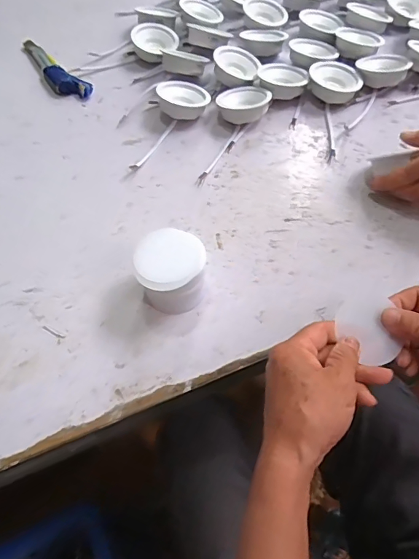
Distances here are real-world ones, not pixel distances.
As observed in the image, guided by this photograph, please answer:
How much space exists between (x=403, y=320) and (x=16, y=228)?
0.425 m

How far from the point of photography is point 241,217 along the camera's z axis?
0.497 meters

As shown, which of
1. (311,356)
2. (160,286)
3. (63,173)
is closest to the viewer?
(311,356)

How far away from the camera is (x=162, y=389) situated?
0.388 metres

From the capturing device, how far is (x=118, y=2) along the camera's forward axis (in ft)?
2.623

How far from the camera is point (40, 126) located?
0.608m

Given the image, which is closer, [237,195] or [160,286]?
[160,286]

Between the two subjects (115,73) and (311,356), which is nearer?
(311,356)

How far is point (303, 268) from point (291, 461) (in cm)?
22.4

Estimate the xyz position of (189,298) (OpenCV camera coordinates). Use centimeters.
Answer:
(-2.0, 2.0, 43.6)

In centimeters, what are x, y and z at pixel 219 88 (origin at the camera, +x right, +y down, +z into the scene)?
(1.5, -27.6, 61.7)

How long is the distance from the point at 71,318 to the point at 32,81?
1.453 ft

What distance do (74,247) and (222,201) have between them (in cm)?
18.0

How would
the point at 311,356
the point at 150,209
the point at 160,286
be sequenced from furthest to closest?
the point at 150,209 > the point at 160,286 > the point at 311,356

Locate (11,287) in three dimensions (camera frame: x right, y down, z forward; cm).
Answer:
(-21.1, 0.8, 45.8)

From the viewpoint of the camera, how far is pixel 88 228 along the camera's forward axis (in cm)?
49.9

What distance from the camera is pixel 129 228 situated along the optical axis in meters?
0.493

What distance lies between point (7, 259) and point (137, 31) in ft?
1.412

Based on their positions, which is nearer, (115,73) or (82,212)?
(82,212)

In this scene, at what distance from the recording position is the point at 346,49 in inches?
24.51

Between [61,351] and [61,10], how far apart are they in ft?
2.256

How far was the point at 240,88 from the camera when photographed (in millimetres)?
595

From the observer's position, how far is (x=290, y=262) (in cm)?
45.7
